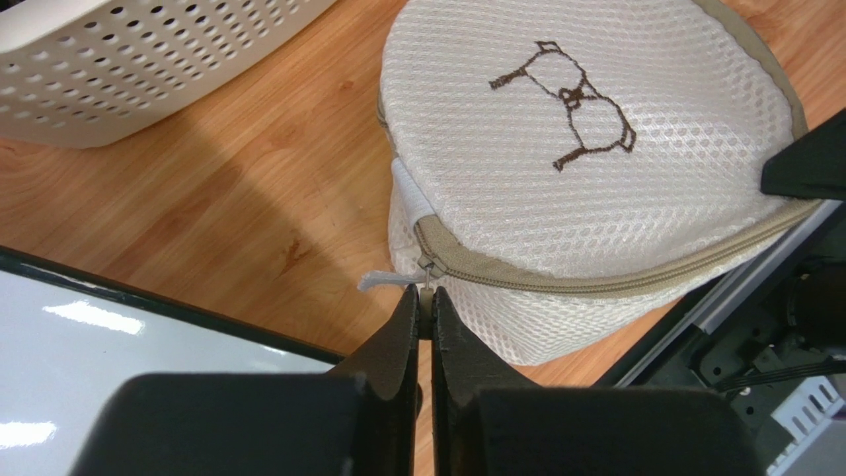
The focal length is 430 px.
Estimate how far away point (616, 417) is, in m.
0.031
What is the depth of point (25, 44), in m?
0.133
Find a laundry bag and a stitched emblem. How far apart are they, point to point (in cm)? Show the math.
Laundry bag: at (589, 118), depth ≈ 15.8 cm
Stitched emblem: at (550, 68), depth ≈ 16.3 cm
Gap in the image plane ≈ 2.4 cm
Depth gap = 16.3 - 15.8 = 0.5 cm
Straight-line distance = √(gap in the image plane² + depth gap²) = √(2.4² + 0.5²) = 2.5 cm
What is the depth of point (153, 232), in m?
0.260
